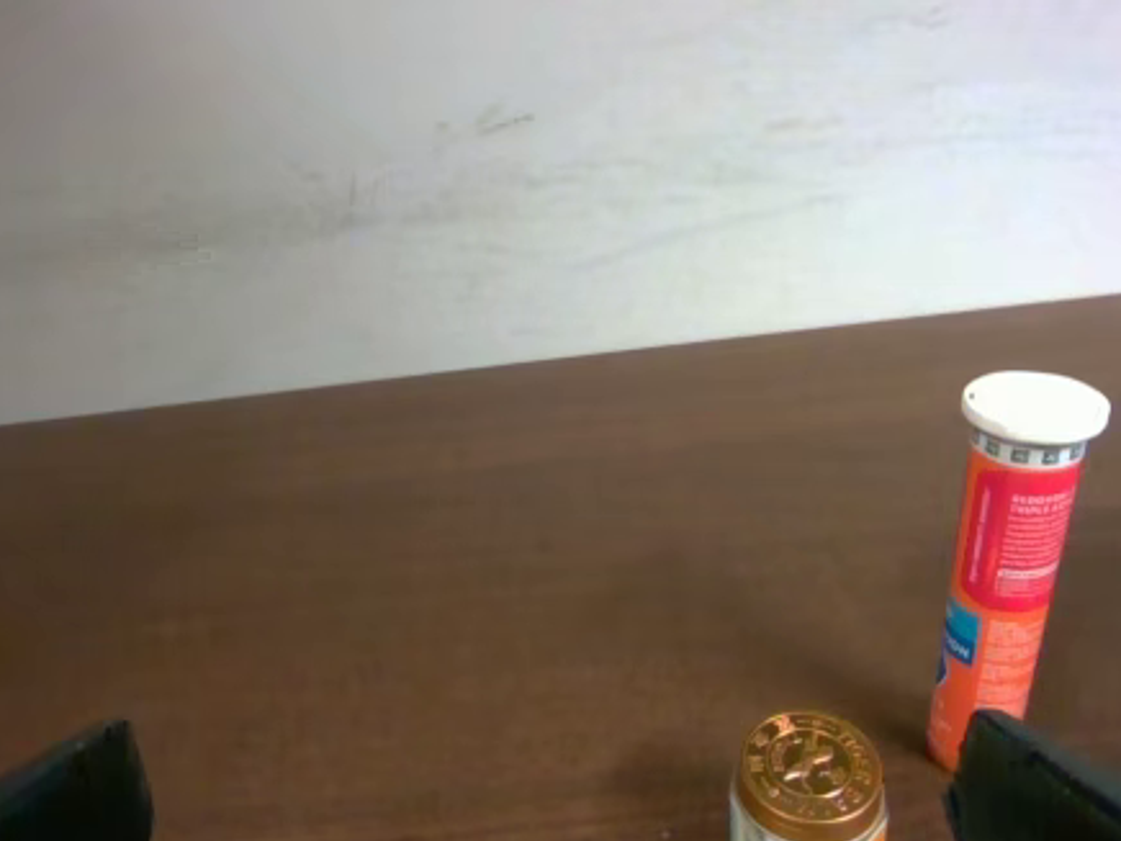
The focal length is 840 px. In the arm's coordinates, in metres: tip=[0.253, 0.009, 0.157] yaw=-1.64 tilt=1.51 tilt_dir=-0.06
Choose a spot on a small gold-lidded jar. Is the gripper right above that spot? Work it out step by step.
Small gold-lidded jar: at (808, 798)
Spot straight below the gripper: below the picture
Error right in the picture ≈ 0.053 m
Error up in the picture ≈ 0.081 m
Picture right, in the arm's axes = (cos(yaw), sin(yaw)) = (cos(-1.64), sin(-1.64)) = (-0.069, -0.998)
Picture up, in the arm's axes = (-sin(yaw), cos(yaw)) = (0.998, -0.069)
Move = error right × picture right + error up × picture up = 0.053 × (-0.069, -0.998) + 0.081 × (0.998, -0.069) = (0.077, -0.058) m
Goal = tip + move = (0.253, 0.009) + (0.077, -0.058) = (0.330, -0.049) m
Distance to move = √(0.077² + (-0.058)²) = 0.096 m
Lined up (within 0.02 m)? 0.096 ≥ 0.02, so no
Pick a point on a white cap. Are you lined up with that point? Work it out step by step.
White cap: at (1027, 407)
Spot straight below the gripper: below the picture
Error right in the picture ≈ 0.121 m
Error up in the picture ≈ 0.134 m
Picture right, in the arm's axes = (cos(yaw), sin(yaw)) = (cos(-1.64), sin(-1.64)) = (-0.069, -0.998)
Picture up, in the arm's axes = (-sin(yaw), cos(yaw)) = (0.998, -0.069)
Move = error right × picture right + error up × picture up = 0.121 × (-0.069, -0.998) + 0.134 × (0.998, -0.069) = (0.125, -0.130) m
Goal = tip + move = (0.253, 0.009) + (0.125, -0.130) = (0.378, -0.121) m
Distance to move = √(0.125² + (-0.130)²) = 0.180 m
Lined up (within 0.02 m)? 0.180 ≥ 0.02, so no
